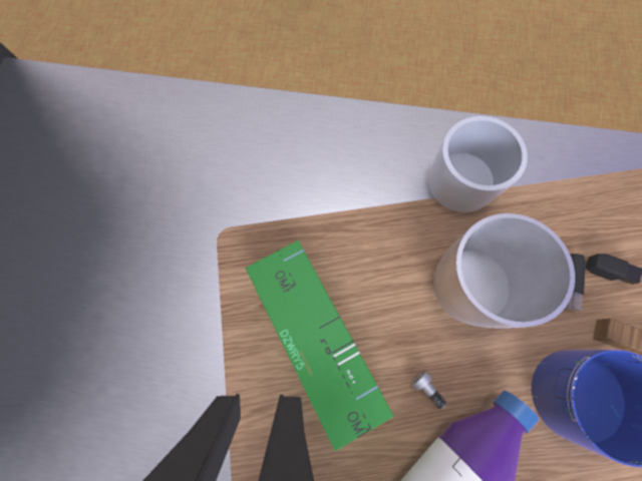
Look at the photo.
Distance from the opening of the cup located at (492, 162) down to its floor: 5.4 centimeters
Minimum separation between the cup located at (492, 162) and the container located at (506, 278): 3.0 centimeters
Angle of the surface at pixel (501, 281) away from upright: 89 degrees
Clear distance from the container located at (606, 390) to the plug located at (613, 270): 7.2 centimeters
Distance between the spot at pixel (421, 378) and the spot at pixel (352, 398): 6.6 centimeters
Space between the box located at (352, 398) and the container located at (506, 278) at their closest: 8.4 centimeters
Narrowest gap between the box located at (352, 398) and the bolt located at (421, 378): 2.7 centimeters
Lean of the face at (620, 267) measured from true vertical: 90 degrees
